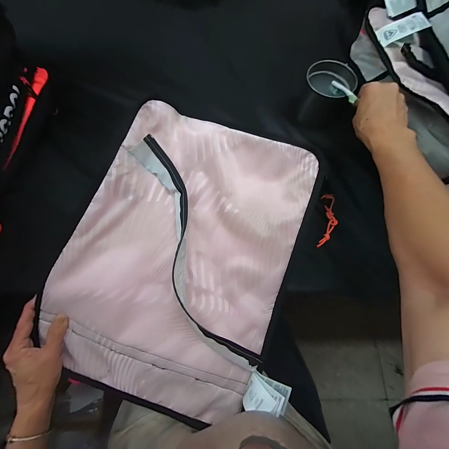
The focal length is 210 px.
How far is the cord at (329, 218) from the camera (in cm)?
43.5
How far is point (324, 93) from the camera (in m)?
0.436
